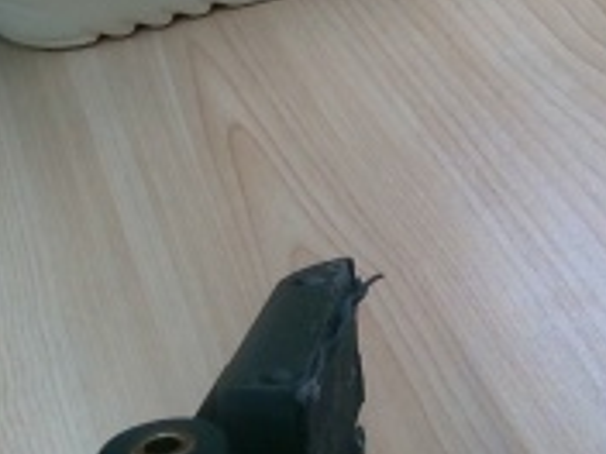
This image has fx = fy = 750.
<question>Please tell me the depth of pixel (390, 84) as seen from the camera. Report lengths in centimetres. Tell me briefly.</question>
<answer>Pixel (390, 84) sits 25.4 cm from the camera.</answer>
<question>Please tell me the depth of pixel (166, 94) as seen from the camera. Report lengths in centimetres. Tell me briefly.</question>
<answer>Pixel (166, 94) sits 28.7 cm from the camera.</answer>
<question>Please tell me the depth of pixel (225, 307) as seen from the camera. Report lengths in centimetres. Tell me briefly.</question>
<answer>Pixel (225, 307) sits 22.7 cm from the camera.</answer>
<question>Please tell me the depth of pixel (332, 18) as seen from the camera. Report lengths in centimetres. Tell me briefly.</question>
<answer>Pixel (332, 18) sits 28.2 cm from the camera.</answer>
